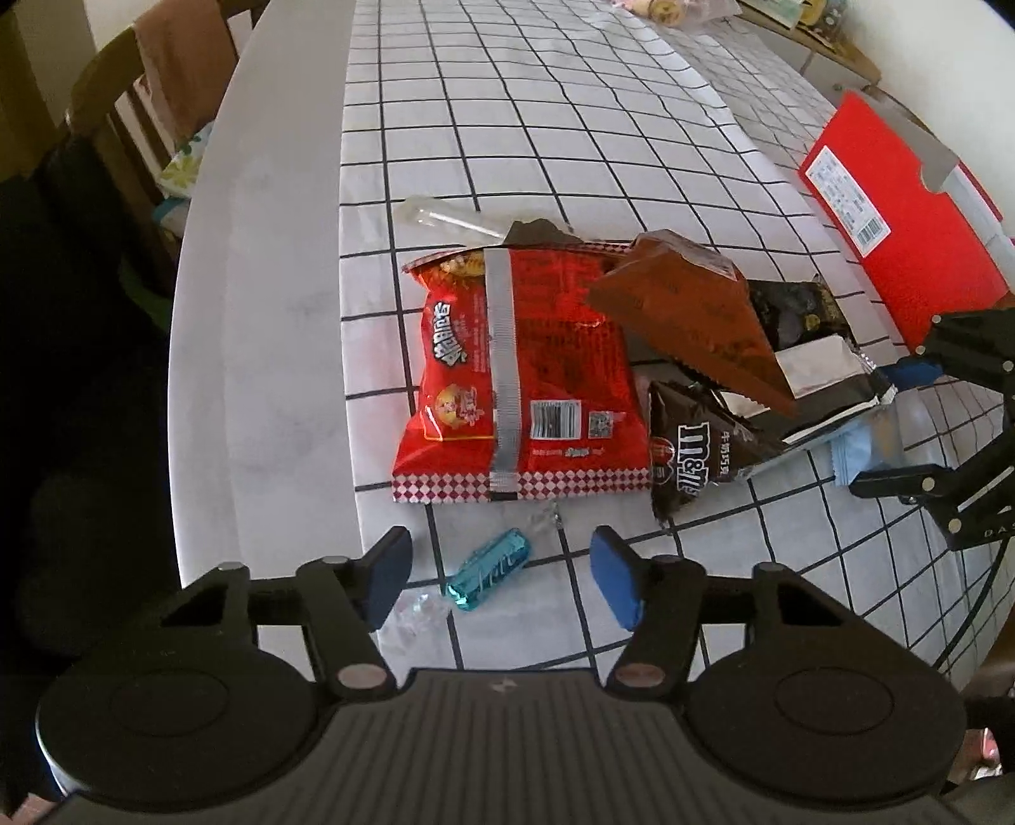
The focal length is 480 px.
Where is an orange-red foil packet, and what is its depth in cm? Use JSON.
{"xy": [526, 402], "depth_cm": 16.8}
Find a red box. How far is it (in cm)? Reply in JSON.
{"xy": [868, 187], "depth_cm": 25.7}
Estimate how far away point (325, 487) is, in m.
0.170
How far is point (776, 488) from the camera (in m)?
0.196
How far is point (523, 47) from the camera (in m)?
0.339
